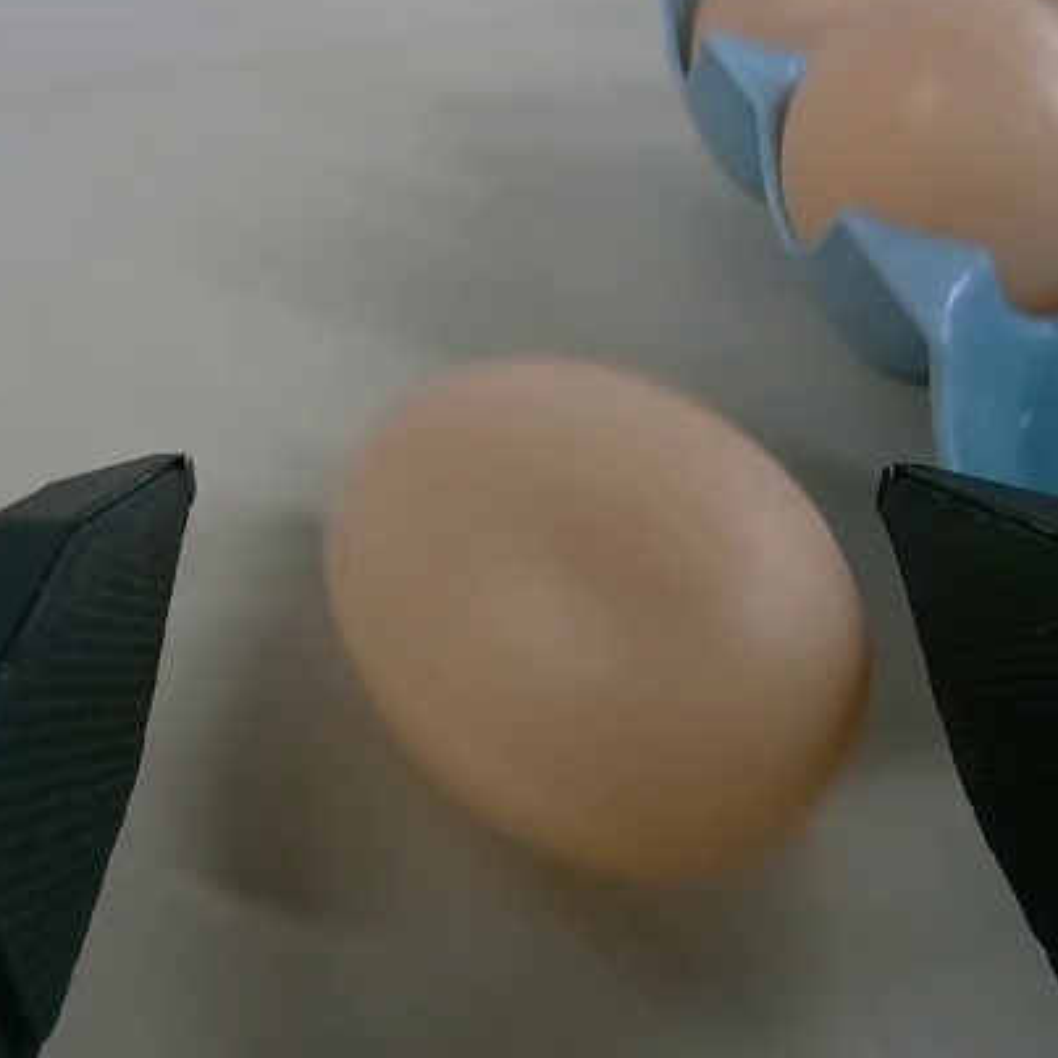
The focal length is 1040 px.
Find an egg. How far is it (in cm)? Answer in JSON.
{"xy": [594, 605], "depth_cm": 8.2}
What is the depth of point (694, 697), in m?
0.080
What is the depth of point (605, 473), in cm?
9.0
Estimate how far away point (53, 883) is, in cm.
6.8
